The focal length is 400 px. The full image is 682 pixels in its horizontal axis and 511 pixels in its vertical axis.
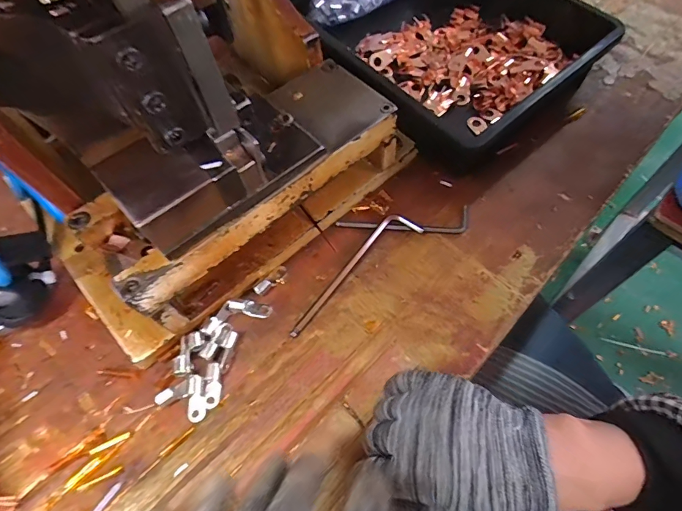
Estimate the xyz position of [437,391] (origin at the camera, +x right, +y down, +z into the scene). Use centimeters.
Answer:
(6.1, 8.5, 24.7)

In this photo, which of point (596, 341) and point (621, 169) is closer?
point (621, 169)

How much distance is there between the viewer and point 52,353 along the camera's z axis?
1.115ft

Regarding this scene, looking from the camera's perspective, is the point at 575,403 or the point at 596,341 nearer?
the point at 575,403

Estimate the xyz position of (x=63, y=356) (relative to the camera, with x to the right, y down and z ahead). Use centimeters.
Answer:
(-21.3, 7.8, 33.7)

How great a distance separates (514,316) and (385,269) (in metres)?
0.114

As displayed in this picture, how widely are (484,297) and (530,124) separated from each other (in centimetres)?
19.1

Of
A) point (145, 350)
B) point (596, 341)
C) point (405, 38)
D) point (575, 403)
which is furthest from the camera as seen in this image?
point (596, 341)

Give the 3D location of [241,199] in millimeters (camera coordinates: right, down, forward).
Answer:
(-65, -37, 277)

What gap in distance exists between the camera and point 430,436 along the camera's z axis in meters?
0.221

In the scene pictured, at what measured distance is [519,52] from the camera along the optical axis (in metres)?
0.450

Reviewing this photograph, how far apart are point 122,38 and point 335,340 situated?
0.233 meters

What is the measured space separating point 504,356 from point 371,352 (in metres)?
0.284

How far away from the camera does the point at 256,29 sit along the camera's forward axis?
1.302ft

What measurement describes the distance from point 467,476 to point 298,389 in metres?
0.141

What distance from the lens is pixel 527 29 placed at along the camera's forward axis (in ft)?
1.496

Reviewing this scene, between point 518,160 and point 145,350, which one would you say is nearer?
point 145,350

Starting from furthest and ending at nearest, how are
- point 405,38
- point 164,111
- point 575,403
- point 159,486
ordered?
point 405,38 → point 575,403 → point 159,486 → point 164,111

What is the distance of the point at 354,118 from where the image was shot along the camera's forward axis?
0.319 metres

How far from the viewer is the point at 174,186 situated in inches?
9.70

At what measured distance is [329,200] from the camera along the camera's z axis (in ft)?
1.203

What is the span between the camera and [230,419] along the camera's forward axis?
0.303 metres

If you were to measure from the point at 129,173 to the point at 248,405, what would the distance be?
178 millimetres
